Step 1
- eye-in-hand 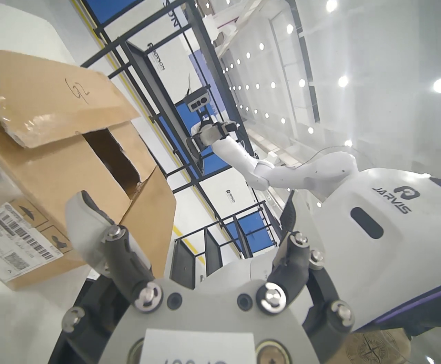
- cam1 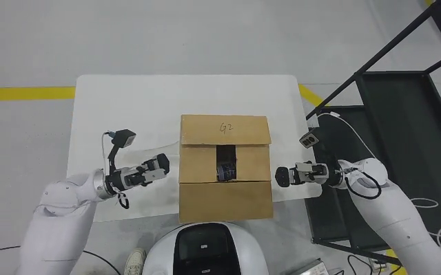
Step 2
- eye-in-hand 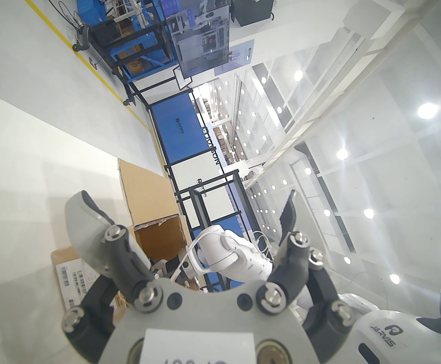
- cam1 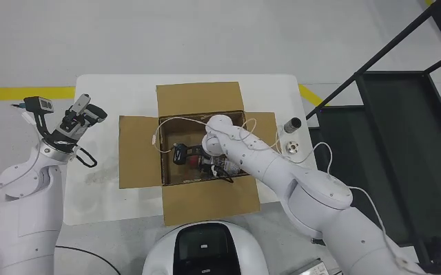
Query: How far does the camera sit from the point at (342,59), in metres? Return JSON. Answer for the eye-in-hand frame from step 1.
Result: {"result_m": 3.55}
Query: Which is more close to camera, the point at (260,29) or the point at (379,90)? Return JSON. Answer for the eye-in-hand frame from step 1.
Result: {"result": "point at (379,90)"}
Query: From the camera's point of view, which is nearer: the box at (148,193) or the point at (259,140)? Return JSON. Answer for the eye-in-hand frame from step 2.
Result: {"result": "box at (148,193)"}
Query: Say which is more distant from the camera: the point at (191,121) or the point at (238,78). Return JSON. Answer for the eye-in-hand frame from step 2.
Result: {"result": "point at (238,78)"}
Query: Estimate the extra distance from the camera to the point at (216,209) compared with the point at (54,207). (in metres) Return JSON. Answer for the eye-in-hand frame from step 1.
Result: {"result_m": 3.77}
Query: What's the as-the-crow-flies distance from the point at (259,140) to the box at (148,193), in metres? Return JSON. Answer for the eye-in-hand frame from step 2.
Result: {"result_m": 5.74}
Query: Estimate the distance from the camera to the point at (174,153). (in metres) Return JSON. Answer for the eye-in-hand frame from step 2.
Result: {"result_m": 3.58}
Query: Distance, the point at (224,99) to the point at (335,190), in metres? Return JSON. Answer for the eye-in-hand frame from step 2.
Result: {"result_m": 4.23}
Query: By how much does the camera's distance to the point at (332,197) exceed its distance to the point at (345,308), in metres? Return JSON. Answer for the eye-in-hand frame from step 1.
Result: {"result_m": 0.31}
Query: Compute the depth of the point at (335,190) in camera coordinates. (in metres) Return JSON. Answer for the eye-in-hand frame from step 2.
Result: {"result_m": 4.70}
